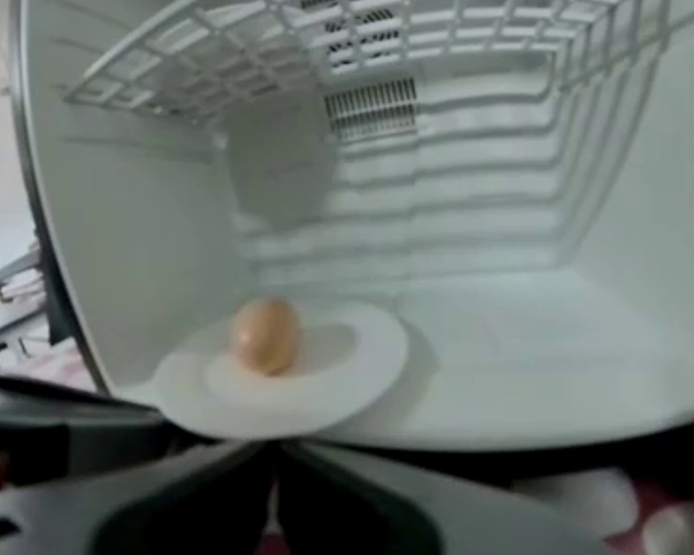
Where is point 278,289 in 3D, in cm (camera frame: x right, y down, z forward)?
(-8.0, 1.4, 32.7)

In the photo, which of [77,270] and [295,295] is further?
[295,295]

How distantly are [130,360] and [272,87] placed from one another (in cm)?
25.5

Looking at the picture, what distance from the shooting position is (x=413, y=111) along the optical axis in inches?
10.24

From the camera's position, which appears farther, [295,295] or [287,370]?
[295,295]

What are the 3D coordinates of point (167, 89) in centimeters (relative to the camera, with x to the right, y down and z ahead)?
(-12.2, -14.6, 16.3)

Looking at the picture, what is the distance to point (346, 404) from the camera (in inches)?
5.10

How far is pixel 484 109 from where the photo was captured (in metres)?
0.249

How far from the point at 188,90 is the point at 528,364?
0.294 metres

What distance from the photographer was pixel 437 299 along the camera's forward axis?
24.9cm

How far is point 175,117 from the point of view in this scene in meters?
0.216

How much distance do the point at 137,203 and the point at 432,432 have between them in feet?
0.785

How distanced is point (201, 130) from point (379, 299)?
252 mm

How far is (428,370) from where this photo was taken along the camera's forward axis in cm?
15.6

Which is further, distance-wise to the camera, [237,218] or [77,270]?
[237,218]

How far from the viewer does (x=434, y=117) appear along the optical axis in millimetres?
259

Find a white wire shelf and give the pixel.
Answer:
(415, 2)

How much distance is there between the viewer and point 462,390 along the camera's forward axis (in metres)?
0.137
